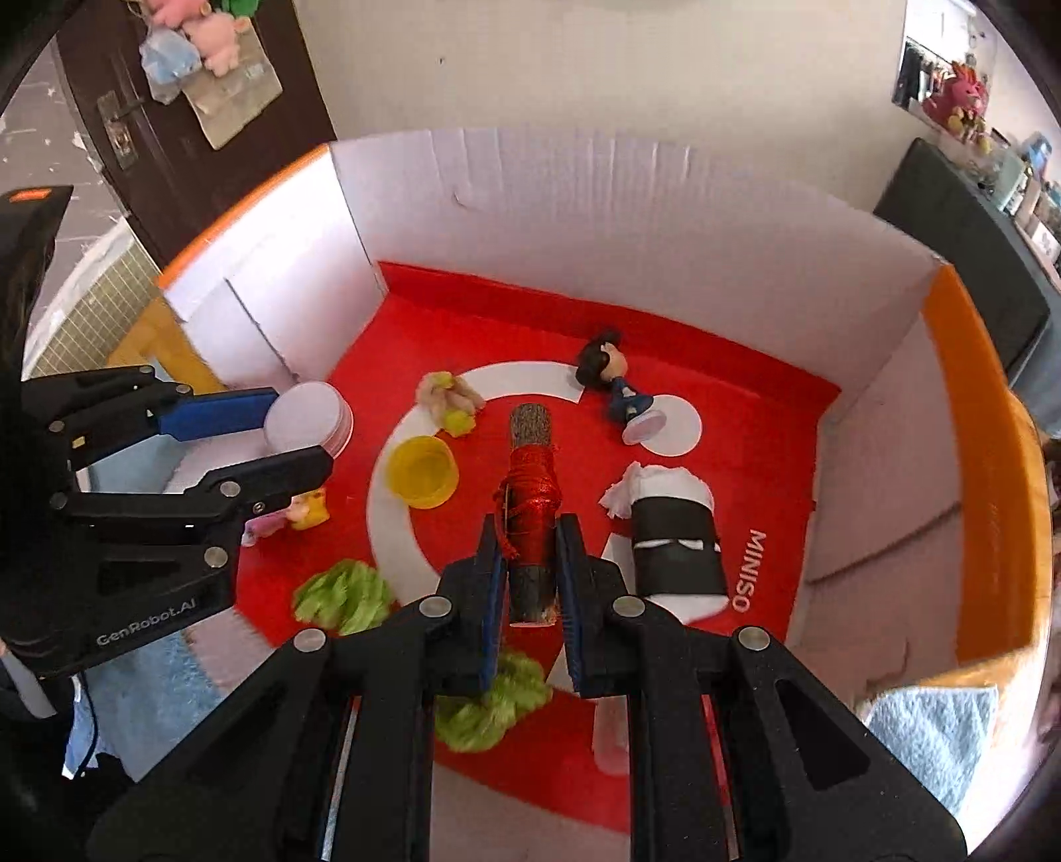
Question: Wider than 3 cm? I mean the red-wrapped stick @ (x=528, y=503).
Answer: No

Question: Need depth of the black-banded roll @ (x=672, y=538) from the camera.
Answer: Approx. 12.1 cm

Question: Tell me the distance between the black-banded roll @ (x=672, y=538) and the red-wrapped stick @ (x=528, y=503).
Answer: Approx. 4.8 cm

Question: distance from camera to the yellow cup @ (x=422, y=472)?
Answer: Approx. 16.5 cm

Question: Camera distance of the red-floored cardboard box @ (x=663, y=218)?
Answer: Approx. 12.3 cm

